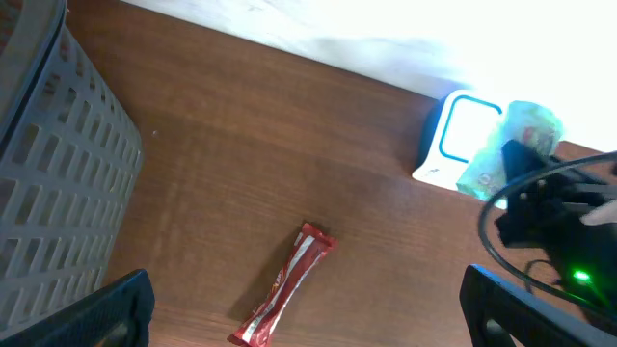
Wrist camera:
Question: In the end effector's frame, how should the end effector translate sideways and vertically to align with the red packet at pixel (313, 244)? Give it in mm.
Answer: Right by 6 millimeters, then down by 209 millimeters.

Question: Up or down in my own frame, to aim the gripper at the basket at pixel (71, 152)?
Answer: Down.

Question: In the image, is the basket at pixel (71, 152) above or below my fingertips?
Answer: Above.

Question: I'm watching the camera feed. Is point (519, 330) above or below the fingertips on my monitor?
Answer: Below.

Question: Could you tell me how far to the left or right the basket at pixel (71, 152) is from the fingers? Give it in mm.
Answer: Left by 192 millimeters.

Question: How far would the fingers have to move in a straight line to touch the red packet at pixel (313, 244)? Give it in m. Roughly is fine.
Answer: Approximately 0.35 meters.

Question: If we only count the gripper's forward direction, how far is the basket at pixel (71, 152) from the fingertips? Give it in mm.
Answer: Approximately 162 millimeters.

